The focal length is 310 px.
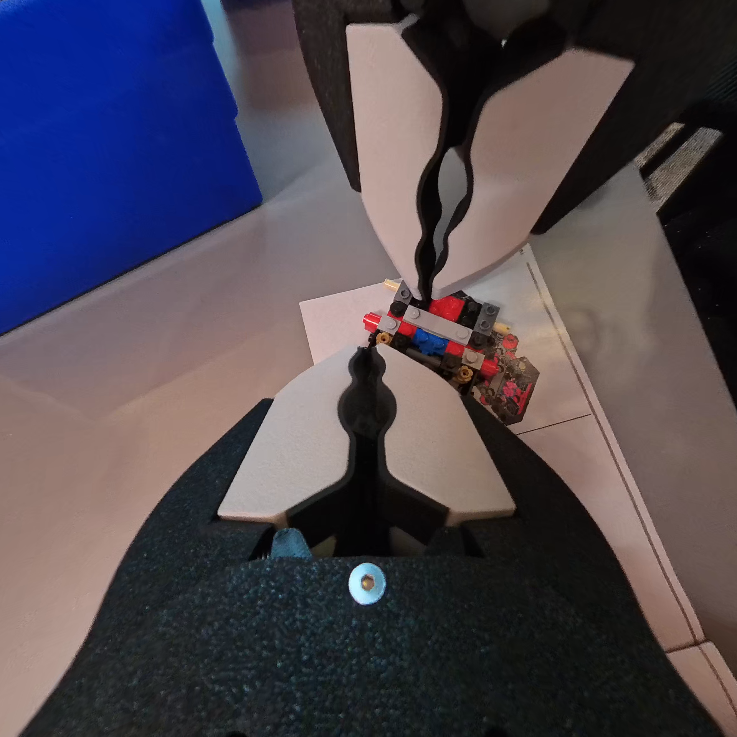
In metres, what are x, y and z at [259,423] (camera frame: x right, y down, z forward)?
(-0.031, 0.015, 0.087)

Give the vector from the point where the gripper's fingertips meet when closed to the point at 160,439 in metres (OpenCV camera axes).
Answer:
(-0.103, 0.044, 0.008)

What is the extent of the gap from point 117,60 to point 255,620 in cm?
15.5

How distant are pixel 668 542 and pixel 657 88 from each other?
6.61 inches

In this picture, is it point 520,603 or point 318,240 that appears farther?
point 318,240

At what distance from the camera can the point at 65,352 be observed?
164 millimetres

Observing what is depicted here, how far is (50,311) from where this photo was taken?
170mm

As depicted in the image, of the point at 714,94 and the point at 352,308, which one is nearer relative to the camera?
the point at 352,308

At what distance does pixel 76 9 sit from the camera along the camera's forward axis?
82mm

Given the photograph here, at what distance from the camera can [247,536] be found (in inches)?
2.39

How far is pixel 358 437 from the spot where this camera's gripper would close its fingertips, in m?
0.042

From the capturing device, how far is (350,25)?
7.2cm

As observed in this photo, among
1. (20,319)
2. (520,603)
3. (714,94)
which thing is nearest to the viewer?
(520,603)

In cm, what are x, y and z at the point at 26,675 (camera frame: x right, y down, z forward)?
(-14.5, 13.0, 13.1)

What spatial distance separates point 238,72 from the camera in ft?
0.676

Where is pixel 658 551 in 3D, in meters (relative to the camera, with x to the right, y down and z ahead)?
(0.125, 0.079, 0.133)

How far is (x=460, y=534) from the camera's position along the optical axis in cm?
6.1

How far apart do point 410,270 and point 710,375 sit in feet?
0.519

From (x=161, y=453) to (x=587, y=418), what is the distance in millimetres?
206

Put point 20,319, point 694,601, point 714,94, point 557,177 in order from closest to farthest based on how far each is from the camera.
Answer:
point 557,177 → point 694,601 → point 20,319 → point 714,94

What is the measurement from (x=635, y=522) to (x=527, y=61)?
0.173m

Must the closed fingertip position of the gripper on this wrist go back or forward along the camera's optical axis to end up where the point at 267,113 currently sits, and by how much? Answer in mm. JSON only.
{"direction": "forward", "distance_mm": 53}

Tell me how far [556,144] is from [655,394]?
0.450 feet

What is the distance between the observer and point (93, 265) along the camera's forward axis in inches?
6.22

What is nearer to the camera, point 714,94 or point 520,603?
point 520,603

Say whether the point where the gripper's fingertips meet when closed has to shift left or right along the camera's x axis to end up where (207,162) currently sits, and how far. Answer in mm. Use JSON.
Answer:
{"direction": "left", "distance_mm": 73}

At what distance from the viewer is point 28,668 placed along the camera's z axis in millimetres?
131
